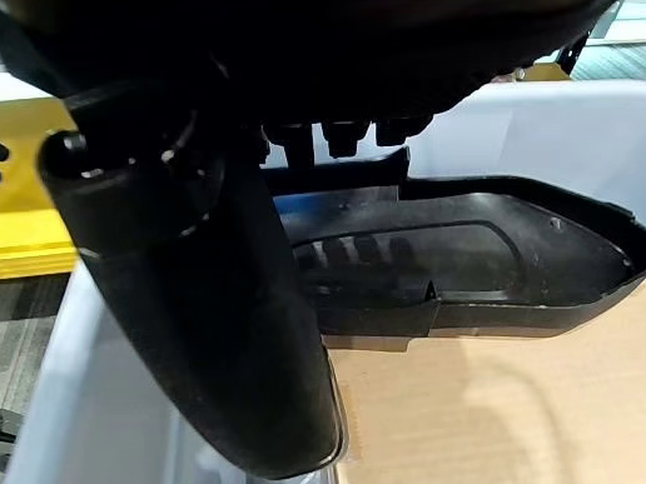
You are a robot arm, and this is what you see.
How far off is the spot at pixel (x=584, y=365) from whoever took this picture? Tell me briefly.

From where the picture was taken, the spot at pixel (x=584, y=365) is about 23.2 cm away.

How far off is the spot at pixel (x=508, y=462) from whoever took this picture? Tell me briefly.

From where the picture was taken, the spot at pixel (x=508, y=462) is about 19.4 cm away.

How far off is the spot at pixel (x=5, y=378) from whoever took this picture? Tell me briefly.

From where the picture was taken, the spot at pixel (x=5, y=378) is about 64.0 cm away.

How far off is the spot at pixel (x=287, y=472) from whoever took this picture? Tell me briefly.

From where the picture was taken, the spot at pixel (x=287, y=472) is about 9.4 cm away.

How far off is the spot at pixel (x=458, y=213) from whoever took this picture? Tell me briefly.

From where the picture was taken, the spot at pixel (x=458, y=213) is about 23.8 cm away.

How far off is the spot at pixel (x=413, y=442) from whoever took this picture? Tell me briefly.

From where the picture was taken, the spot at pixel (x=413, y=442) is about 20.0 cm away.

